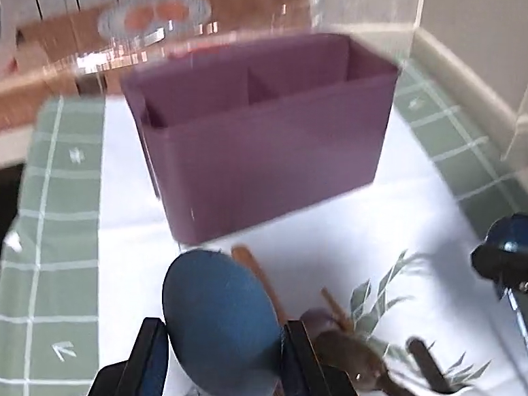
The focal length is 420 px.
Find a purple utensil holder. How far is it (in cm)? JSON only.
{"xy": [251, 133], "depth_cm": 25.5}
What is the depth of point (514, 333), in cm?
23.8
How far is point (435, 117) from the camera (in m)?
0.374
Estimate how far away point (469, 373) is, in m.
0.225
